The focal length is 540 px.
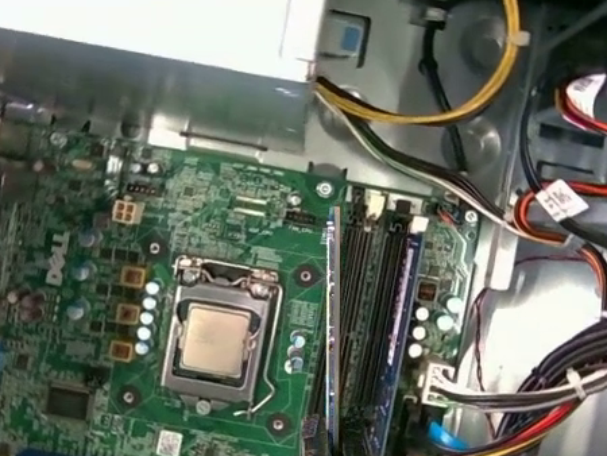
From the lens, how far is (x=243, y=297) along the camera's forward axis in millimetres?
257

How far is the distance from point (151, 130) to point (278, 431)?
163 millimetres

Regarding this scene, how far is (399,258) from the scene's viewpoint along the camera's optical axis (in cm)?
25.6

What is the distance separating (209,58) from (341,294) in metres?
0.159

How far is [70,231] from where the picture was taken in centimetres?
26.1

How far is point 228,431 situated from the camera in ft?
0.865

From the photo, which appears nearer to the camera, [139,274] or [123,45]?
[123,45]

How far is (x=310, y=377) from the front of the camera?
0.263 meters

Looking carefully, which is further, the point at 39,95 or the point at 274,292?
the point at 274,292

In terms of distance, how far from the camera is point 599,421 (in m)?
0.286

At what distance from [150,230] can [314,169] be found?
8.7cm

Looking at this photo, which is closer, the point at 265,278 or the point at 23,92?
the point at 23,92

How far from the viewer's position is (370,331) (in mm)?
257

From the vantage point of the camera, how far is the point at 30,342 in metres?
0.262

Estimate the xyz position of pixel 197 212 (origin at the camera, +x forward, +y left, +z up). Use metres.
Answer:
(0.262, 0.052, 0.008)

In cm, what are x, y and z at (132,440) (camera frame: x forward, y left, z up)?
(26.4, 8.5, -10.6)

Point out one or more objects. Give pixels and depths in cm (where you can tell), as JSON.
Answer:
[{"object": "blue-edged stick", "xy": [405, 290], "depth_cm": 24.4}, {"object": "ram", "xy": [332, 331]}, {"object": "processor socket", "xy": [217, 342], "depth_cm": 25.6}]

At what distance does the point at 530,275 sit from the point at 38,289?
25.0cm
